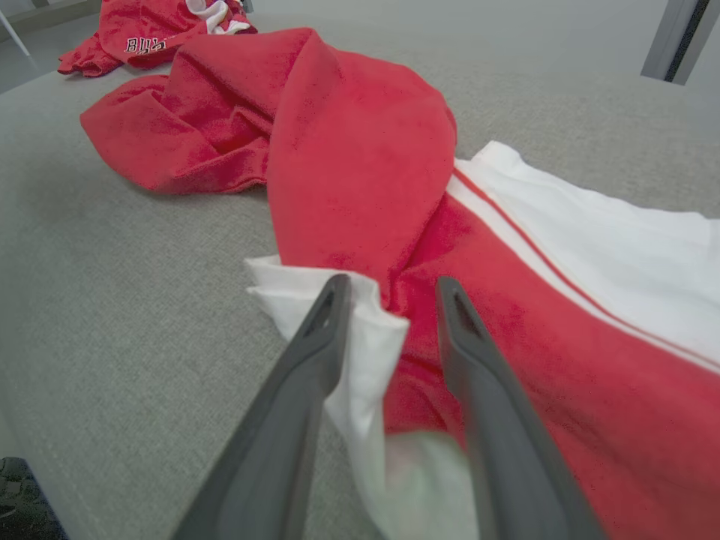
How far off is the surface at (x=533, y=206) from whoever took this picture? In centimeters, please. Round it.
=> ~18 centimeters.
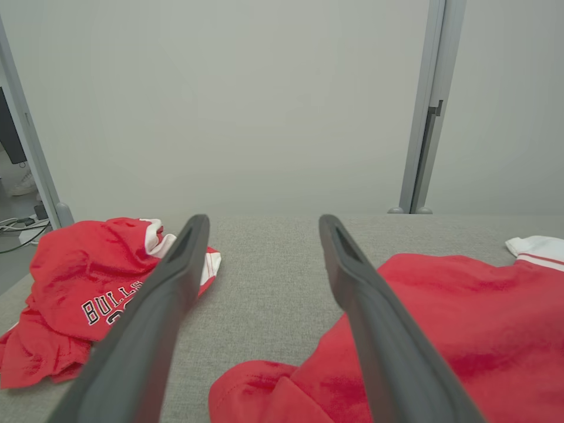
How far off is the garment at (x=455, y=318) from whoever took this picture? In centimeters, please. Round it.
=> ~22 centimeters.
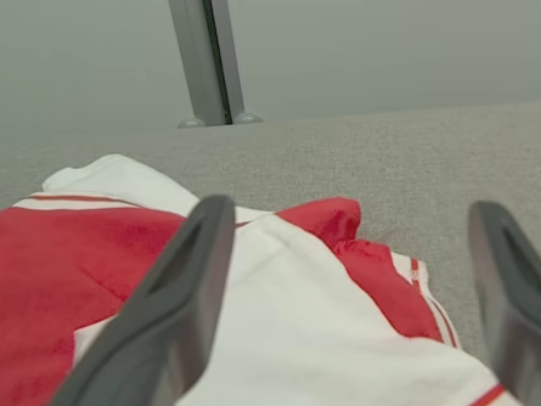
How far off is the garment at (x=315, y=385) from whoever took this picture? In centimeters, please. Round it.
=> ~20 centimeters.
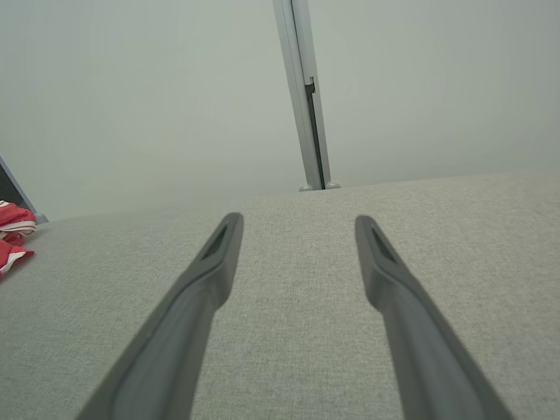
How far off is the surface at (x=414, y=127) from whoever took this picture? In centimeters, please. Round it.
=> ~62 centimeters.
